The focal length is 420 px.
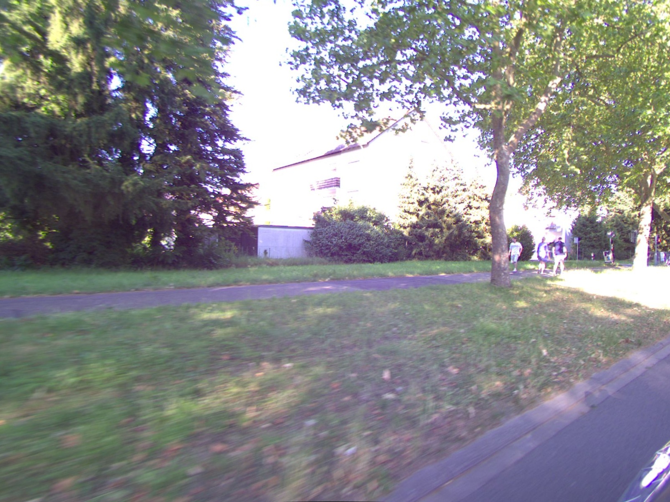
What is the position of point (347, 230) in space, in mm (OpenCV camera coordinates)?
(804, -1306, 27127)

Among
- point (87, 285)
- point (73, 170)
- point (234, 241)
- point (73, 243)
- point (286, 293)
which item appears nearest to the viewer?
point (286, 293)

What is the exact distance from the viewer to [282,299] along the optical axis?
810cm

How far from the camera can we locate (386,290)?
10.0 m

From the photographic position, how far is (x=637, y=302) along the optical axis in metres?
10.1

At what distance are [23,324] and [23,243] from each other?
550 inches

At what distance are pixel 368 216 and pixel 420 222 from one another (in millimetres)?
6045

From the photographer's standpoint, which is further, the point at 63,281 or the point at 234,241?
the point at 234,241

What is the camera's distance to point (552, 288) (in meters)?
12.3

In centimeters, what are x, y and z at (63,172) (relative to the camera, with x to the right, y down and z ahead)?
(-901, -252, 1379)

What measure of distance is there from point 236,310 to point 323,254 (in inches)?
892

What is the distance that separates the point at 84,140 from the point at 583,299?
19079mm

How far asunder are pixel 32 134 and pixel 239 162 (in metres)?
8.05

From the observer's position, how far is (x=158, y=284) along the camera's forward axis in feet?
33.6

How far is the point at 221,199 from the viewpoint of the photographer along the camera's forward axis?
20.7 m

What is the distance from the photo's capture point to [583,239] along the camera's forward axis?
54.4 meters

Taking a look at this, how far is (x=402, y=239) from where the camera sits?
33.8m

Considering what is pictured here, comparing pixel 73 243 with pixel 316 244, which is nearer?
pixel 73 243

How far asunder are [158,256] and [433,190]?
2392cm

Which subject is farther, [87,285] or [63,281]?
[63,281]

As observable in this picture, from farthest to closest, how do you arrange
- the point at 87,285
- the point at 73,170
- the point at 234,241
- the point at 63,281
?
the point at 234,241, the point at 73,170, the point at 63,281, the point at 87,285

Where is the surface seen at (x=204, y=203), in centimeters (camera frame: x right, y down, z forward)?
(-657, -233, 2094)

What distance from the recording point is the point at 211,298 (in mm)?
8181
